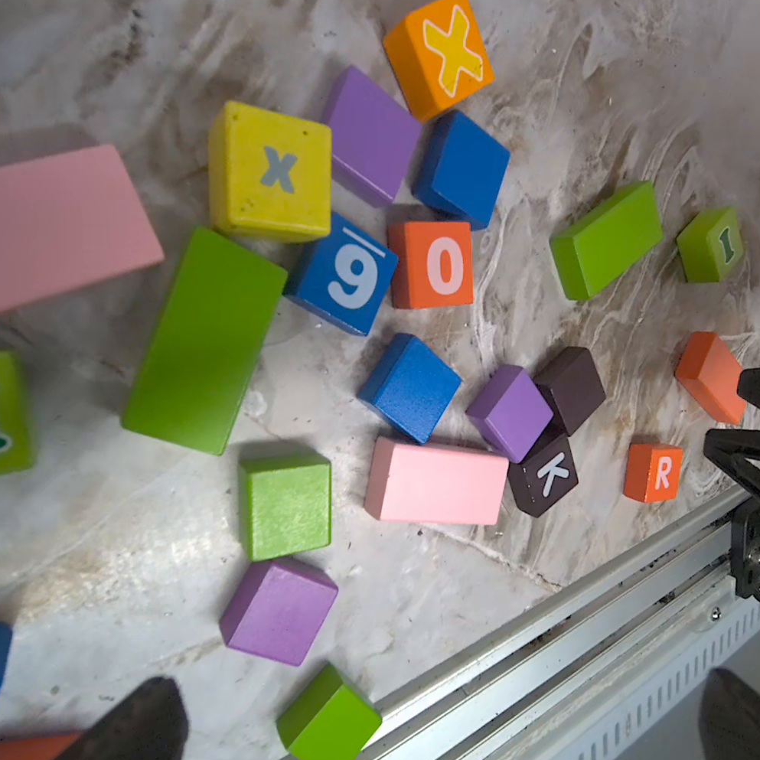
How far is the block at pixel (191, 384) from my fingertips? I need it in mm.

112 mm.

